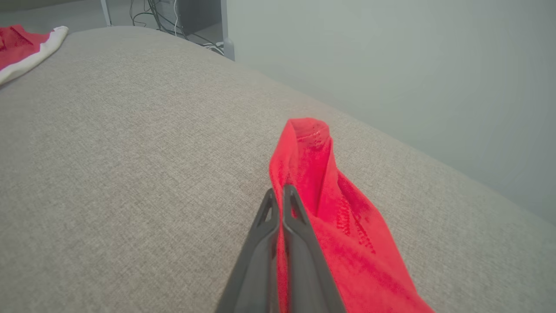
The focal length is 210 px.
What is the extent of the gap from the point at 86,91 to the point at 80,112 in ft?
0.132

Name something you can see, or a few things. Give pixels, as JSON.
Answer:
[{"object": "red knit garment", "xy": [347, 217]}]

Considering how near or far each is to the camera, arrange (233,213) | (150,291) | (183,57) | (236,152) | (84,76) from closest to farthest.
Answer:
(150,291) → (233,213) → (236,152) → (84,76) → (183,57)

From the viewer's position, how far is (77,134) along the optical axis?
0.169 m

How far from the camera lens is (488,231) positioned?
0.451 ft

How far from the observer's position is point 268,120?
0.197m

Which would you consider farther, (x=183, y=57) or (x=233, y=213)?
(x=183, y=57)

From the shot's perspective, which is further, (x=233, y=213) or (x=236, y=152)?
(x=236, y=152)

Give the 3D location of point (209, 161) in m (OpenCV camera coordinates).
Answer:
(-0.051, -0.009, 0.158)

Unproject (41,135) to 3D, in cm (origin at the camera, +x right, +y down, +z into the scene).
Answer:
(-19.4, -3.2, 16.8)

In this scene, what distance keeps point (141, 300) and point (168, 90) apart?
0.195 metres

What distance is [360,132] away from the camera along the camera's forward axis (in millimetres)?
199

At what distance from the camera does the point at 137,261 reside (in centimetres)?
11.0

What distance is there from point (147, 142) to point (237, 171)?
0.259ft

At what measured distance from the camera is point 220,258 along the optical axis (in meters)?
0.113

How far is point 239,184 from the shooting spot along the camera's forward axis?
0.478 ft

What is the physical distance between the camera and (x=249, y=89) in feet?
0.769
